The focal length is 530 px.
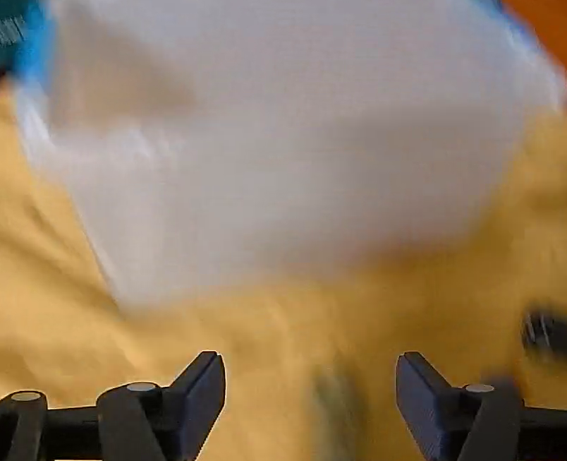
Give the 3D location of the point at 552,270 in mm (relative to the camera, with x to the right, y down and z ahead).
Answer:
(182, 26, 323)

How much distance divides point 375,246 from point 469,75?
5.25 inches

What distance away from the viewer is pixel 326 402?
25.5 cm

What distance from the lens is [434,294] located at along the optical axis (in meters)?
0.31

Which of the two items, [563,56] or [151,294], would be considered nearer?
[151,294]

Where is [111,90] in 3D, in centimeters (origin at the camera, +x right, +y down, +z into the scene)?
(-12.1, -9.8, 34.6)

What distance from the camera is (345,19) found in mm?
367

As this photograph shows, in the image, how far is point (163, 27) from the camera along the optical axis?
1.082ft

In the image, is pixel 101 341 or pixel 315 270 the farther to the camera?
pixel 315 270

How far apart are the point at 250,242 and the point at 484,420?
19.5cm

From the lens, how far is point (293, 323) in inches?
11.66

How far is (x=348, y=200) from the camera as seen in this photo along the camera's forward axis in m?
0.27

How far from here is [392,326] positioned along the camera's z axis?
29.3 cm

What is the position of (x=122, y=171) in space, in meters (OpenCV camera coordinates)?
(-0.061, -0.022, 0.191)

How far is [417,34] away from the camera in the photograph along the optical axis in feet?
1.23

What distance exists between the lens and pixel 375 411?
10.40 inches

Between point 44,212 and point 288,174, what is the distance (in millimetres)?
201

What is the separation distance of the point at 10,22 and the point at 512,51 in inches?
18.23

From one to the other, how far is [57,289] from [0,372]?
0.211ft

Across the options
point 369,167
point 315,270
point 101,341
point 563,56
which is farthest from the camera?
point 563,56

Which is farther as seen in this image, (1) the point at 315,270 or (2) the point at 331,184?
(1) the point at 315,270

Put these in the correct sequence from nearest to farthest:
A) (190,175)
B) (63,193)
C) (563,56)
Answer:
(190,175)
(63,193)
(563,56)

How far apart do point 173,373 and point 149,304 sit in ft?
0.14
